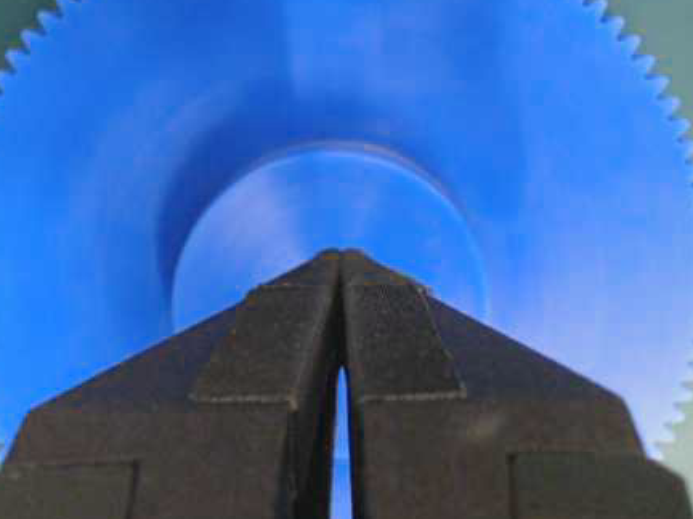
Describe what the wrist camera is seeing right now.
A large, bright blue round object fills most of the view, with small teeth along its outer edge and a smooth circular area in the middle. The gripper's two dark fingers reach up from the bottom, with their tips close together in front of the circular area. A dull green surface shows at the corners.
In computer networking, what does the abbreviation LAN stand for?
Local area network
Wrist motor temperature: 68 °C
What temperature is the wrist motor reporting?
68 °C
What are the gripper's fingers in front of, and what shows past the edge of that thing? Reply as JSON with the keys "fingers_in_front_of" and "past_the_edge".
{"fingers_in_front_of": "blue toothed round object", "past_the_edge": "dull green surface"}
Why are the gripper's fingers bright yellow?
They aren't yellow; the gripper's fingers are dark, close to black or brown.
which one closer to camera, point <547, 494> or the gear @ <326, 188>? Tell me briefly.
Of point <547, 494> and the gear @ <326, 188>, the lower depth value goes to point <547, 494>.
